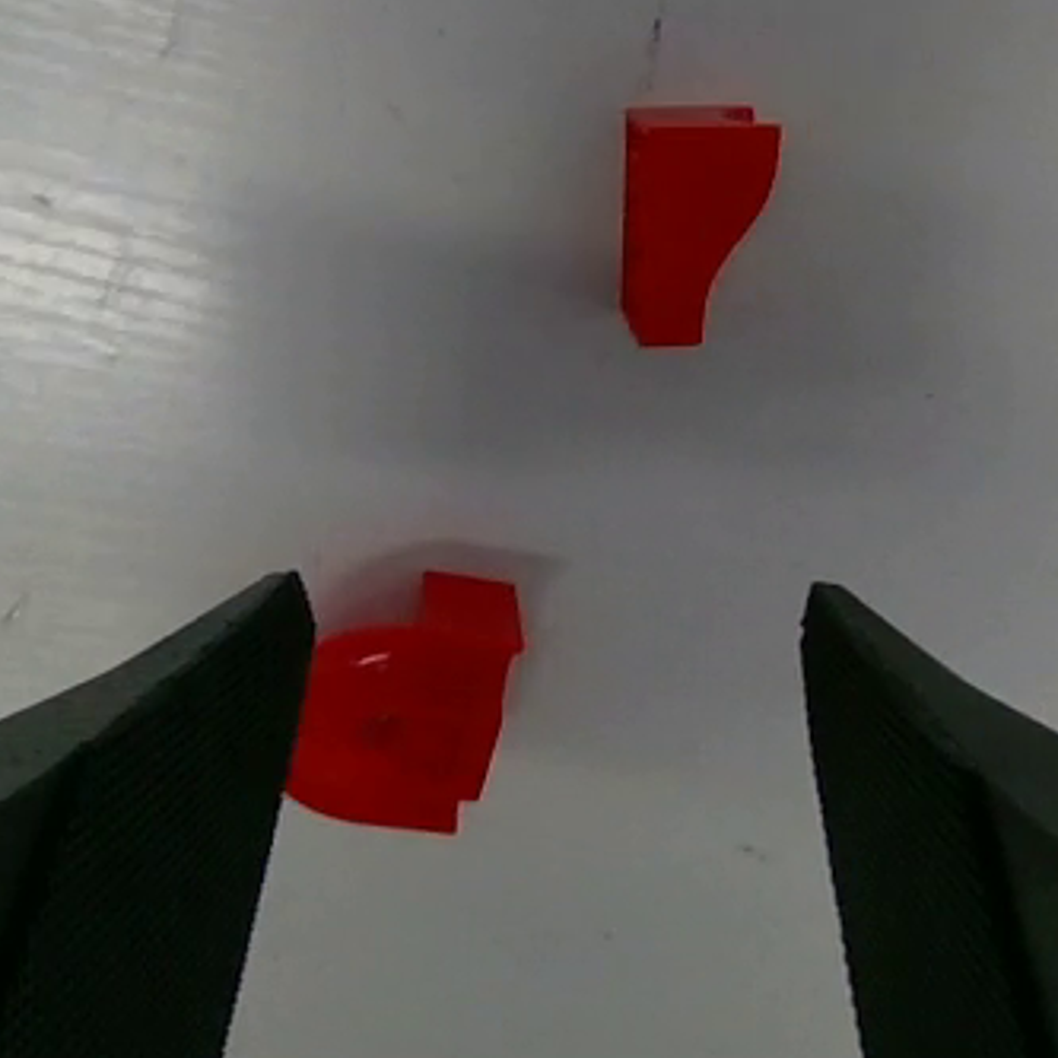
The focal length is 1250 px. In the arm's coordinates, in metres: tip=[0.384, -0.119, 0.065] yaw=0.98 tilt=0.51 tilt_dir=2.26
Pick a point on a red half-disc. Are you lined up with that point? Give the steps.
Red half-disc: pixel (398, 706)
Where the gripper would land: (513, 437)
Gap right in the picture ≈ -0.020 m
Gap up in the picture ≈ -0.041 m
Picture right, in the arm's axes = (cos(yaw), sin(yaw)) = (cos(0.98), sin(0.98)) = (0.557, 0.830)
Picture up, in the arm's axes = (-sin(yaw), cos(yaw)) = (-0.830, 0.557)
Move = gap right × picture right + gap up × picture up = -0.020 × (0.557, 0.830) + (-0.041) × (-0.830, 0.557) = (0.023, -0.039) m
Goal = tip + move = (0.384, -0.119) + (0.023, -0.039) = (0.407, -0.158) m
Distance to move = √(0.023² + (-0.039)²) = 0.045 m
Lined up (within 0.02 m)? 0.045 ≥ 0.02, so no
